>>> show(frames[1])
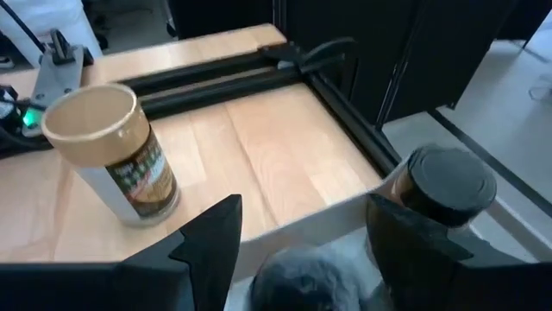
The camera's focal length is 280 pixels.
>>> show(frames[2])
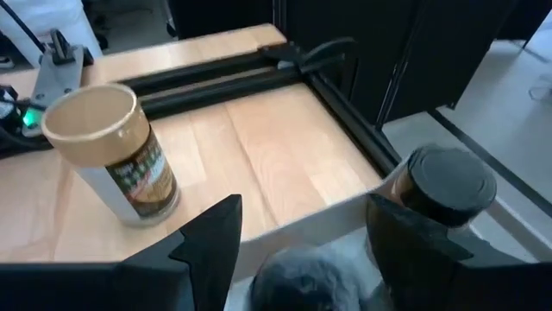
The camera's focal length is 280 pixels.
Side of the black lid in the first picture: right.
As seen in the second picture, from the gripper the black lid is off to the right.
